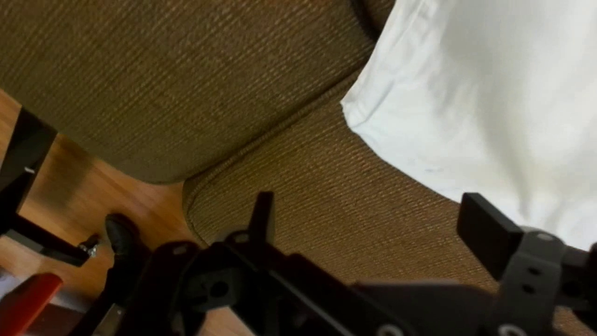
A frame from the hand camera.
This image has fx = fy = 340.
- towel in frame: True.
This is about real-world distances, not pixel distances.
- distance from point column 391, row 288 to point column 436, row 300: 1.2 cm.
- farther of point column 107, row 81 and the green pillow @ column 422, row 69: No green pillow visible.
